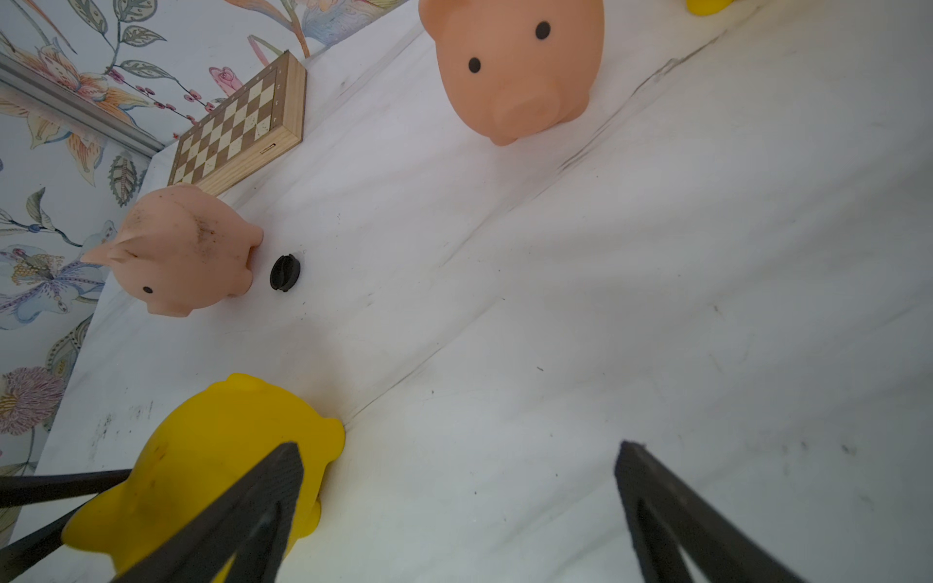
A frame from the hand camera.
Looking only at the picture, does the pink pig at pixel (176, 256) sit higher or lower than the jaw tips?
In the picture, the pink pig at pixel (176, 256) appears higher than the jaw tips.
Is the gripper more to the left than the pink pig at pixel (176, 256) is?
no
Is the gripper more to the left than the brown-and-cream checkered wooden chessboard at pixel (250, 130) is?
no
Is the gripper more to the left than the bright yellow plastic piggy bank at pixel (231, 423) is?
no
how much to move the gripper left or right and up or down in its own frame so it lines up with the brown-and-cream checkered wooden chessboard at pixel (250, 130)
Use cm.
The sideways and vertical offset from the gripper's axis to the brown-and-cream checkered wooden chessboard at pixel (250, 130) is 25.3 cm to the left and 6.2 cm up.
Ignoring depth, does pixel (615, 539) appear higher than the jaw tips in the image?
No.
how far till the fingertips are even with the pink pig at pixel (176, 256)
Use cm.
About 20.0 cm, forward only.
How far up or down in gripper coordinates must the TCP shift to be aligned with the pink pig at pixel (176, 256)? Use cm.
The gripper's vertical error to the pink pig at pixel (176, 256), expressed in its own frame, is 2.3 cm down.
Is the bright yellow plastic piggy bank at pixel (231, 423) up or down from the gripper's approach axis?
In the gripper's own frame, pointing straight at the bright yellow plastic piggy bank at pixel (231, 423) requires the gripper to move down.
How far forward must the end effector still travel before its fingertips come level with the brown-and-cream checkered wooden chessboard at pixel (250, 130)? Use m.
The brown-and-cream checkered wooden chessboard at pixel (250, 130): 0.367 m.
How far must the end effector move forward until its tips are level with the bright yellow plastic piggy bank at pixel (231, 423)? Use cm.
About 6.4 cm.
